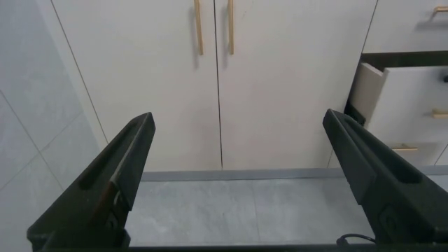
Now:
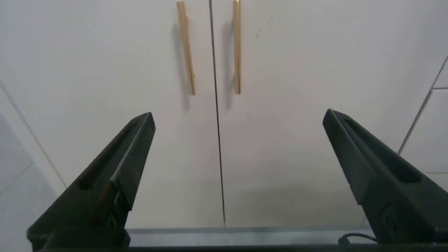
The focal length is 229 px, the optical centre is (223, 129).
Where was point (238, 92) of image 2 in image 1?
[231, 53]
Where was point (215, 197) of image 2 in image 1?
[214, 141]
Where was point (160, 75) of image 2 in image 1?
[180, 42]
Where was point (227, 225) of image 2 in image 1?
[224, 169]
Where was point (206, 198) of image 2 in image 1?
[208, 142]
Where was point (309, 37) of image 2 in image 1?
[277, 16]
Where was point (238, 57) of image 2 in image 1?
[231, 28]
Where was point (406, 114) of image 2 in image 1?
[348, 73]
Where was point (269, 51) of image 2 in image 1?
[251, 26]
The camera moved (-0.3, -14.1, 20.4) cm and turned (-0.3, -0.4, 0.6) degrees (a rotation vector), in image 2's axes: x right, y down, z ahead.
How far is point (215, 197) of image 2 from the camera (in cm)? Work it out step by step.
Same point in image 1: (214, 141)
Lens distortion: small
With the camera's turn undone = (214, 141) rotated by (0.3, 0.4, -0.6) degrees = (216, 140)
Shift in y = 140 − 197 = -57 px
Pixels from centre = 140 − 129 = 11 px
Depth = (focal length × move down − pixels from centre × move ahead) / shift = (229 × (-14.1) − 11 × 20.4) / (-57) = (-3228.9 − 224.4) / (-57) = -3453.3 / (-57) = 60.6 cm
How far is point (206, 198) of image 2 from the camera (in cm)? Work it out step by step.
Same point in image 1: (208, 142)
Lens distortion: small
With the camera's turn undone = (208, 142) rotated by (0.3, 0.4, -0.6) degrees = (210, 141)
Shift in y = 141 − 198 = -57 px
Pixels from centre = 141 − 129 = 12 px
Depth = (focal length × move down − pixels from centre × move ahead) / shift = (229 × (-14.1) − 12 × 20.4) / (-57) = (-3228.9 − 244.8) / (-57) = -3473.7 / (-57) = 60.9 cm
